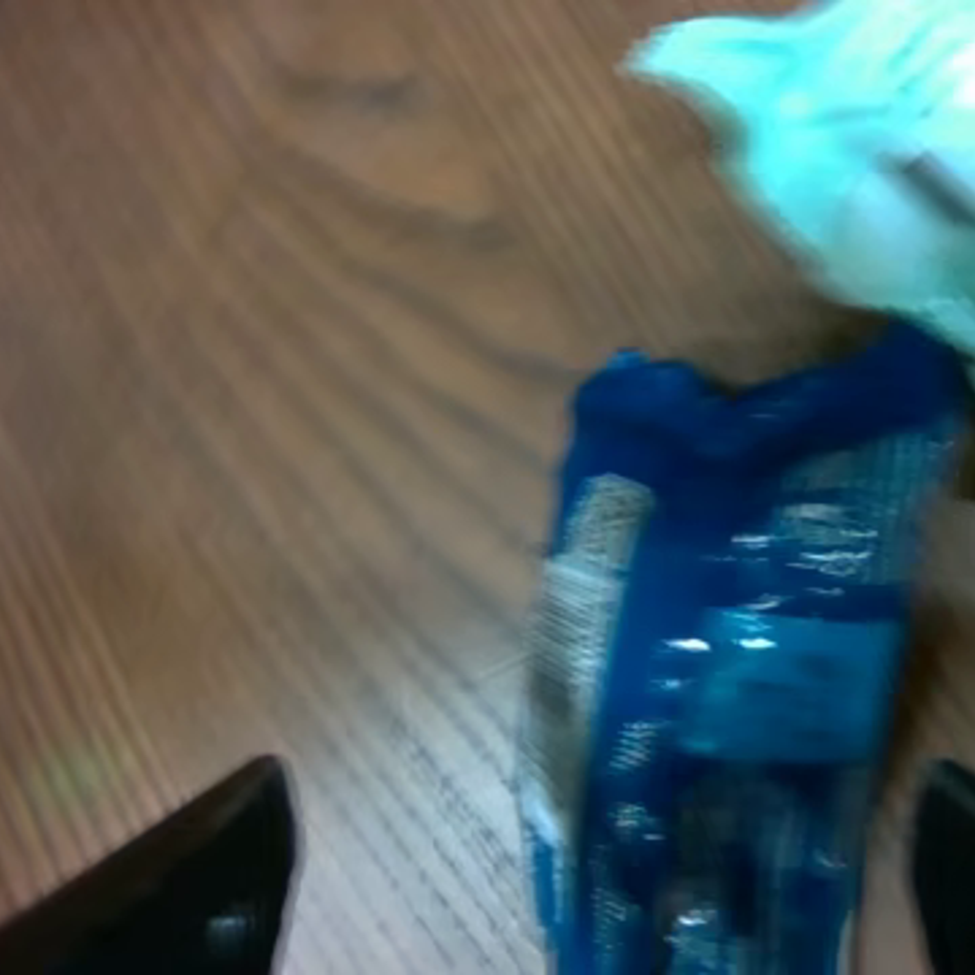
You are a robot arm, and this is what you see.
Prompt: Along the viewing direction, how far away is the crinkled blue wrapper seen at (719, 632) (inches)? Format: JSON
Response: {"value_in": 4.1}

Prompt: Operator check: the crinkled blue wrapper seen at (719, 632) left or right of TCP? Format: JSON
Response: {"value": "right"}

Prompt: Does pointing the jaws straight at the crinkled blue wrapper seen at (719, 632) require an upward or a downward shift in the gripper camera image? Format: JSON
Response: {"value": "up"}

